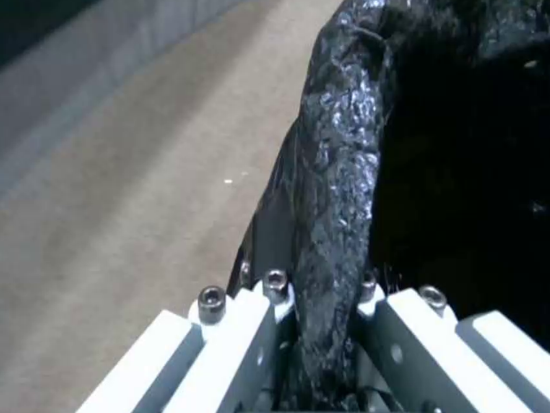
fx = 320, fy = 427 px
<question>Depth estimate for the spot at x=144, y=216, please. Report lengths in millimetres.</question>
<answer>462 mm</answer>
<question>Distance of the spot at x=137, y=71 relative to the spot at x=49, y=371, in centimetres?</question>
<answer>39.6 cm</answer>
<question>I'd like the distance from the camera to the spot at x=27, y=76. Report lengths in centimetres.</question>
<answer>40.7 cm</answer>
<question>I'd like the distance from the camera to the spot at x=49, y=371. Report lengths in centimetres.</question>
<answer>35.8 cm</answer>
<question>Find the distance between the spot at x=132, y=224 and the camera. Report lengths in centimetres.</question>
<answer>45.2 cm</answer>
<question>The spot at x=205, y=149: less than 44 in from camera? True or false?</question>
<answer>true</answer>
